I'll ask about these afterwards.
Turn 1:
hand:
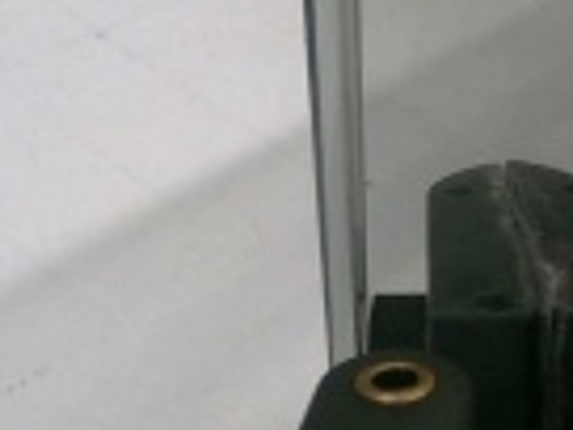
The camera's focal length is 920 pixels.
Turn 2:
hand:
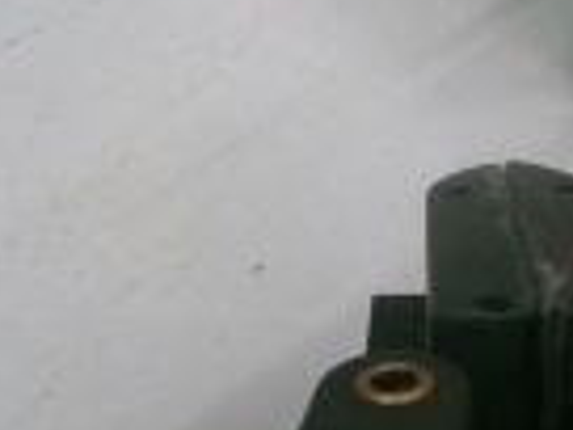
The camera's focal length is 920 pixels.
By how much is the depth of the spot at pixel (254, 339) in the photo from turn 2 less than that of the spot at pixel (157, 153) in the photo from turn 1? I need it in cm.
7.2 cm
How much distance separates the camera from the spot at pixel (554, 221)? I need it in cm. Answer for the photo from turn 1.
9.7 cm
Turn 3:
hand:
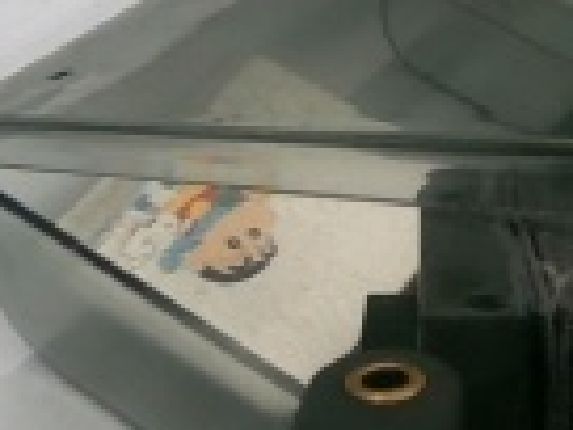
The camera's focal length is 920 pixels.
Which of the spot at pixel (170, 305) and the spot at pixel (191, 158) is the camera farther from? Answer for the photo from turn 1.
the spot at pixel (191, 158)
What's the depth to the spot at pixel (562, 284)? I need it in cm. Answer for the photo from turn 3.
8.7 cm
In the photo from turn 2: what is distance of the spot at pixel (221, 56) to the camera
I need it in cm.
18.3 cm
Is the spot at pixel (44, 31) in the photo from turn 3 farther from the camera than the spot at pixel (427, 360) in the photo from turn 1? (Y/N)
Y
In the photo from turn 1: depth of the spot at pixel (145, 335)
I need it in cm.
17.8 cm
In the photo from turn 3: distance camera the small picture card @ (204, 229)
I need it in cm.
16.7 cm
